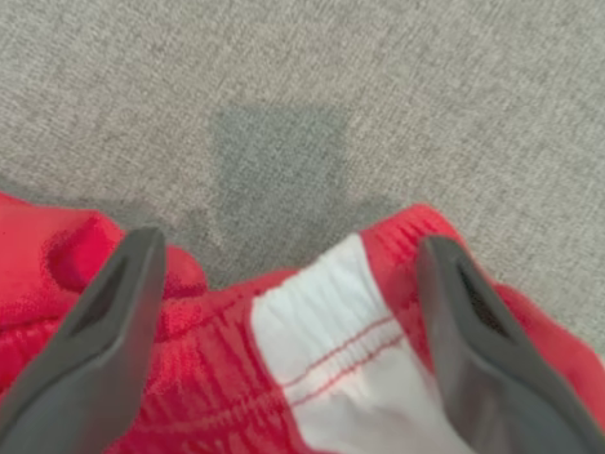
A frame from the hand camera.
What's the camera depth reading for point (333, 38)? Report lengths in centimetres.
15.6 centimetres

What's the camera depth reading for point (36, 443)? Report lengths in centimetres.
6.7 centimetres

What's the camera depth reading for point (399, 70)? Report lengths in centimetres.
15.9 centimetres

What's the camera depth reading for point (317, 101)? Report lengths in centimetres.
15.7 centimetres

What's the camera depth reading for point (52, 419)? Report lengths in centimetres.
7.0 centimetres

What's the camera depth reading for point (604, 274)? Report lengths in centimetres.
17.9 centimetres

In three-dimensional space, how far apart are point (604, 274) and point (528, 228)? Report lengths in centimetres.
2.8 centimetres

